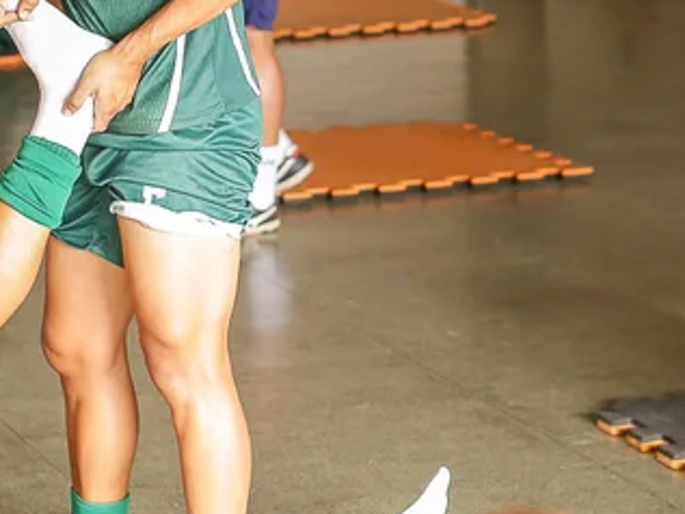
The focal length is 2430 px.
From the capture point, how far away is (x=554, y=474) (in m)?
4.76

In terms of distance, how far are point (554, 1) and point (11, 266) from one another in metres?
7.95

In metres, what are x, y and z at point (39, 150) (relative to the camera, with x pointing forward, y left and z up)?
(3.34, 0.42, 0.15)

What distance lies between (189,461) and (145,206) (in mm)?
406

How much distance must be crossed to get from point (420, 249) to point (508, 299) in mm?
564

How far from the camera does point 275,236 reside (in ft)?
22.1

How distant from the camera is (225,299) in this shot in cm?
374

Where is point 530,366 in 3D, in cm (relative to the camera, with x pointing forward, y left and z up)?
(547, -42, -24)

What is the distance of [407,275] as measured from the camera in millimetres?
6289

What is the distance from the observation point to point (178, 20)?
11.5 feet

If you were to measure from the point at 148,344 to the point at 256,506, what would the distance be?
0.93 meters

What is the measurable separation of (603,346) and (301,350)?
0.70 metres

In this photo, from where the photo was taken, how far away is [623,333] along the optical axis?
573 centimetres

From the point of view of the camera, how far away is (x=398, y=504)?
4615 millimetres

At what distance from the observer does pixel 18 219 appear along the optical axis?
335 cm

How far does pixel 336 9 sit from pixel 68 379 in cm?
691

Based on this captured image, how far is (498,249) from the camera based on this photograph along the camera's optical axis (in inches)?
258

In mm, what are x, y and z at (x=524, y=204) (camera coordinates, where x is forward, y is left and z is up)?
(7074, -527, 154)
